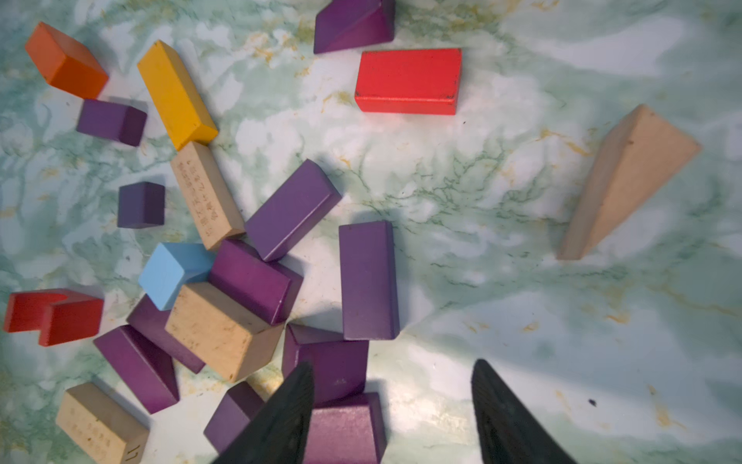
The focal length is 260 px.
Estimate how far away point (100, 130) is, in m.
0.213
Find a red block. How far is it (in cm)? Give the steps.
Location: (408, 81)
Edges: (358, 79), (459, 81)
Apparent size = sqrt((459 - 358)^2 + (81 - 79)^2) = 101 px
Real size ≈ 6.0 cm
Distance = focal length * real size / apparent size = 260 * 6.0 / 101 = 15.4 cm
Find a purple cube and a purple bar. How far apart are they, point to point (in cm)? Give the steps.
Purple cube: at (305, 198), depth ≈ 16.0 cm
Purple bar: at (367, 240), depth ≈ 14.6 cm
Offset in the image plane ≈ 4.6 cm
Depth offset = 16.0 - 14.6 = 1.4 cm
Total distance = sqrt(offset in the image plane^2 + depth offset^2) = sqrt(4.6^2 + 1.4^2) = 4.8 cm
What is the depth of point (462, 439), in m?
0.079
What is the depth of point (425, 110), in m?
0.155
